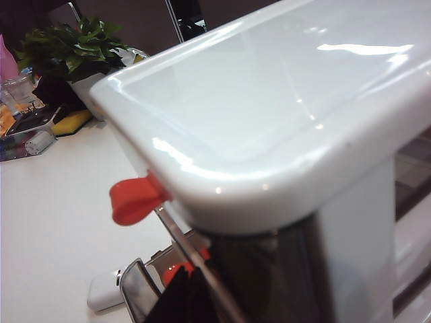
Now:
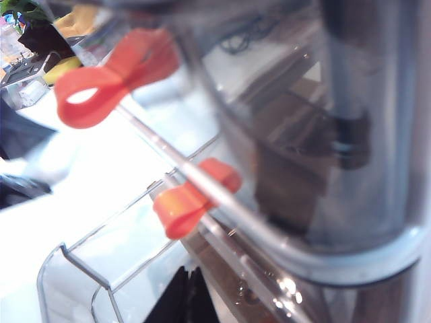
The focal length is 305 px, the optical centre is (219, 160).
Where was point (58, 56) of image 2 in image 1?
[68, 109]
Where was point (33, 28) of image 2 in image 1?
[49, 82]
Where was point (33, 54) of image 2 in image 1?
[44, 105]
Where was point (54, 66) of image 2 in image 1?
[63, 118]
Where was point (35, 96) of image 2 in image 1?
[41, 146]
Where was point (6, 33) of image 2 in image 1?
[20, 84]
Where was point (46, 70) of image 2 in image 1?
[55, 122]
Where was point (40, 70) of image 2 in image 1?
[50, 122]
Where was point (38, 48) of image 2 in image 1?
[50, 101]
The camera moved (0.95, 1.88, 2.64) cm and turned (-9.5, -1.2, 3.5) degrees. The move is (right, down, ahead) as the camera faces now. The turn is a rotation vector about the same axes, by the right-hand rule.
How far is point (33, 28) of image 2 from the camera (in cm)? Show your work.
In image 1: (49, 82)
Lens distortion: small
With the camera's turn undone = (49, 82) rotated by (9.5, 1.2, -3.5) degrees = (42, 38)
Shift in y = 38 - 28 = 10 px
Pixels from centre = 38 - 160 = -122 px
Depth = (focal length * move down - pixels from centre * move ahead) / shift = (305 * 1.88 - (-122) * 2.64) / 10 = (573.4 - (-322.08)) / 10 = 895.48 / 10 = 89.5 cm
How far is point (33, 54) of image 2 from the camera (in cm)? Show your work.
In image 1: (44, 105)
Lens distortion: small
With the camera's turn undone = (44, 105) rotated by (9.5, 1.2, -3.5) degrees = (41, 63)
Shift in y = 63 - 54 = 9 px, too small to triangulate
Estimated depth ≈ 100.9 cm
